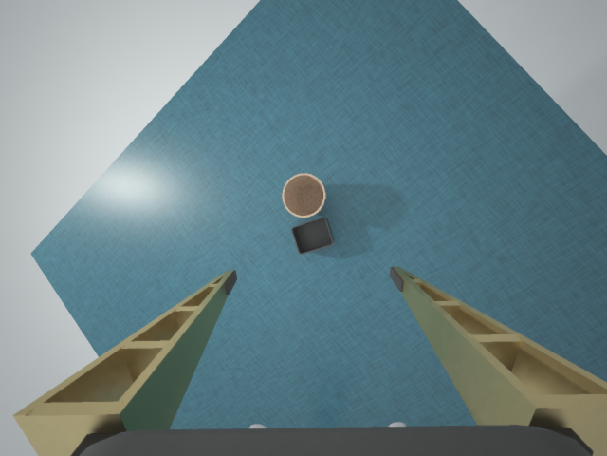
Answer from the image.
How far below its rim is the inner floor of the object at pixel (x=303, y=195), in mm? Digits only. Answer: 72
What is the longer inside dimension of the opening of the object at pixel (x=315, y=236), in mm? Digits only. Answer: 66
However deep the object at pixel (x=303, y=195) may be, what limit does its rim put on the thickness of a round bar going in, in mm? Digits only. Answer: 71
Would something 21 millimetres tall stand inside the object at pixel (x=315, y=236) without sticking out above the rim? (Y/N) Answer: Y
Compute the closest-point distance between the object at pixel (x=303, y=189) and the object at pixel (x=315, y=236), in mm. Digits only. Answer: 9
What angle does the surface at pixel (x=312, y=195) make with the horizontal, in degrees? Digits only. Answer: 0
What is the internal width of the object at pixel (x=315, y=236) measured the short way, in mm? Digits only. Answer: 52
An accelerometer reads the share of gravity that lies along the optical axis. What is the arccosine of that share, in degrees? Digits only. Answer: 11
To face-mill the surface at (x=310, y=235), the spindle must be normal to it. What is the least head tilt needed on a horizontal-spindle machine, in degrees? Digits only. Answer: 90
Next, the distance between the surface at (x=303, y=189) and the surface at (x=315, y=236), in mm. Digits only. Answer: 100
